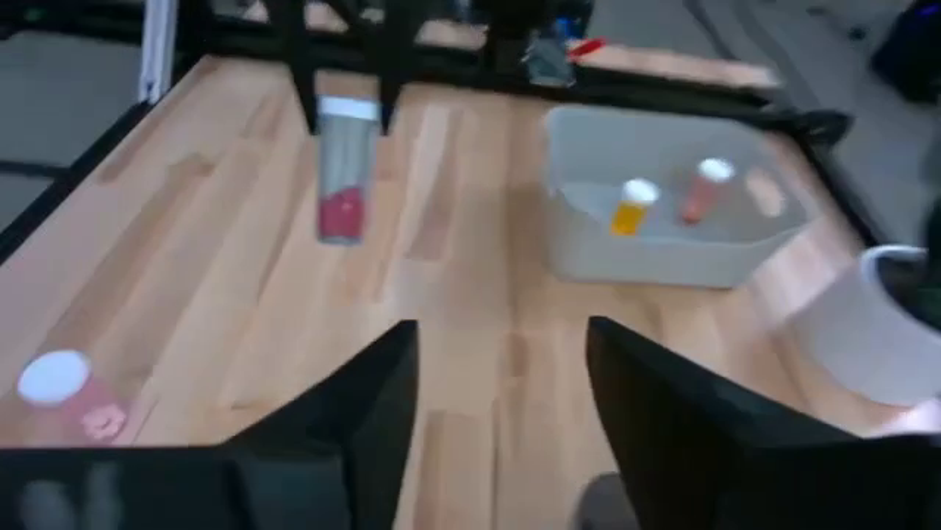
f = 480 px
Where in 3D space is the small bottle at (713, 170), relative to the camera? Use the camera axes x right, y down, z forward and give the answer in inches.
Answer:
(8.4, -3.1, 16.1)
